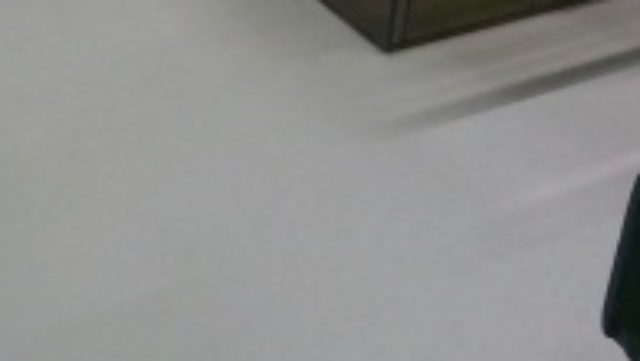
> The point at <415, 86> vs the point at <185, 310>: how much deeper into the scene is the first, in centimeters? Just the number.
10.0
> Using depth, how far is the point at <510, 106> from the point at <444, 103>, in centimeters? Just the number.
2.6
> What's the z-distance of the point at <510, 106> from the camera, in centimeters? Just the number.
30.5
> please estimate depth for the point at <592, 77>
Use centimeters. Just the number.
32.5
